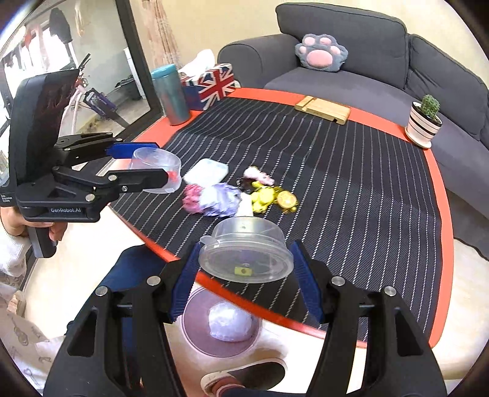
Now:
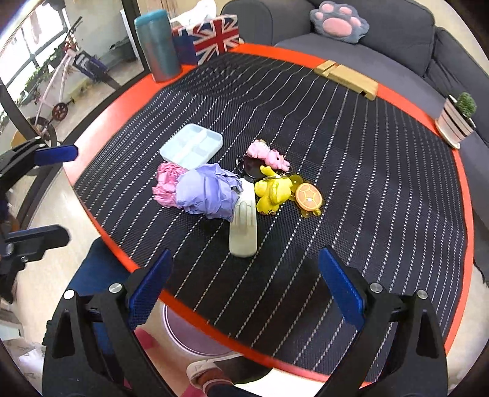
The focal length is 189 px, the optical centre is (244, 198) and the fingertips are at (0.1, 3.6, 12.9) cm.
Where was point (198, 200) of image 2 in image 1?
[215, 203]
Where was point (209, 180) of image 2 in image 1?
[221, 191]
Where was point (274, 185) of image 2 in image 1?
[262, 192]
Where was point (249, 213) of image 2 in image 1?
[247, 212]
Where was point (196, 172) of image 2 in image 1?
[212, 187]
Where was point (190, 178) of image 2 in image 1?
[209, 190]
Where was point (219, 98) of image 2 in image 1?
[223, 138]
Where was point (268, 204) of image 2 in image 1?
[259, 205]
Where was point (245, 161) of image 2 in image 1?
[243, 181]
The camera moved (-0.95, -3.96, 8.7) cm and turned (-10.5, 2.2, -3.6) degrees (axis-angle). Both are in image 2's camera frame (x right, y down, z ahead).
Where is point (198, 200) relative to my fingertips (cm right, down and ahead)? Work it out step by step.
In image 1: (215, 203)
Lens distortion: small
With the camera's turn undone = (215, 203) rotated by (10.5, -2.2, 3.6) degrees = (208, 166)
Parallax in y = 166 - 200 = -34 px
Pixels from centre = 166 - 198 = -32 px
Depth = (focal length * move down - pixels from centre * move ahead) / parallax = (189 * (-3.96) - (-32) * 8.7) / (-34) = (-748.44 - (-278.4)) / (-34) = -470.04 / (-34) = 13.8 cm
Right of the camera = (x - centre x) * depth / focal length = (198 - 244) * 13.8 / 189 = -3.4 cm
Down from the camera = (y - centre y) * depth / focal length = (200 - 198) * 13.8 / 189 = 0.1 cm
From the fingertips = (right, down, depth) - fingertips = (-3.4, 0.1, 13.8) - (0.1, 3.6, 12.9) = (-3.5, -3.5, 0.9) cm
Between the fingers? no
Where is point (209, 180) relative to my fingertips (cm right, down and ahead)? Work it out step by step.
In image 1: (221, 191)
Lens distortion: small
With the camera's turn undone = (221, 191) rotated by (10.5, -2.2, 3.6) degrees = (215, 154)
Parallax in y = 154 - 180 = -26 px
Pixels from centre = 154 - 198 = -44 px
Depth = (focal length * move down - pixels from centre * move ahead) / parallax = (189 * (-3.96) - (-44) * 8.7) / (-26) = (-748.44 - (-382.8)) / (-26) = -365.64 / (-26) = 14.1 cm
Right of the camera = (x - centre x) * depth / focal length = (209 - 244) * 14.1 / 189 = -2.6 cm
Down from the camera = (y - centre y) * depth / focal length = (180 - 198) * 14.1 / 189 = -1.3 cm
From the fingertips = (right, down, depth) - fingertips = (-2.6, -1.3, 14.1) - (0.1, 3.6, 12.9) = (-2.7, -4.9, 1.2) cm
Between the fingers? no
